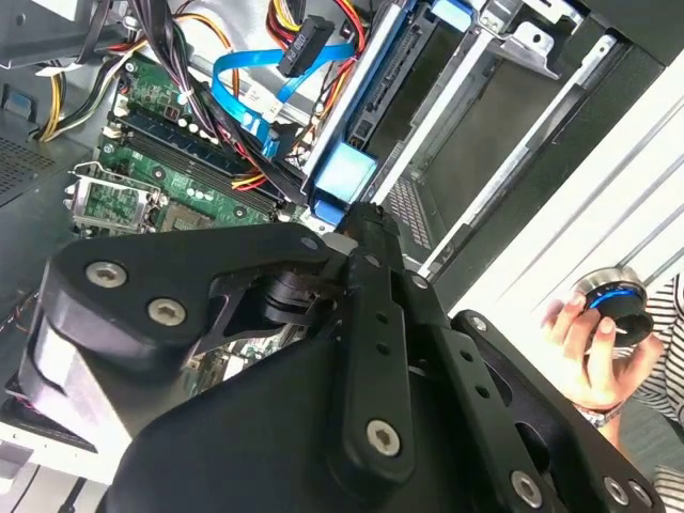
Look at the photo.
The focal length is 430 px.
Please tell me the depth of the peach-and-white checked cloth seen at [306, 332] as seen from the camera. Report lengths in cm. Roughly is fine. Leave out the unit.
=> not visible
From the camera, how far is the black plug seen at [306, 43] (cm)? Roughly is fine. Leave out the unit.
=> 16
